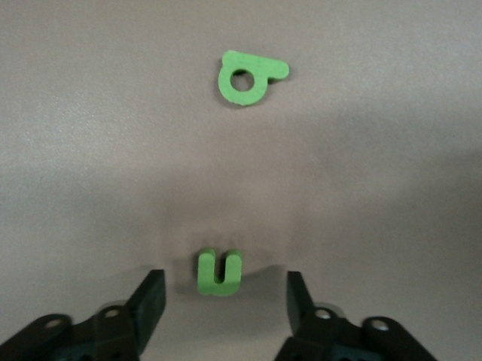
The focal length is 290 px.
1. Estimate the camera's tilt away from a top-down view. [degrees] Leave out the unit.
9
